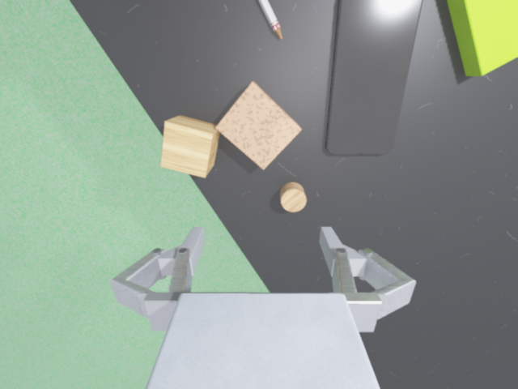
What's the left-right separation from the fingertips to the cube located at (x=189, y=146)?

7.1 centimeters to the left

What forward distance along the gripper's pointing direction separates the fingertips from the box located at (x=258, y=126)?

11.6 centimeters

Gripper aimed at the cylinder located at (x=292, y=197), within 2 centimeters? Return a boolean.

False

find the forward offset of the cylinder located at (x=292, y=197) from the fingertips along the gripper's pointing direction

11.8 centimeters

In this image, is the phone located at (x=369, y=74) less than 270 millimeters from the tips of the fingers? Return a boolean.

True

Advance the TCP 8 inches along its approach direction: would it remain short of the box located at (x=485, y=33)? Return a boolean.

False

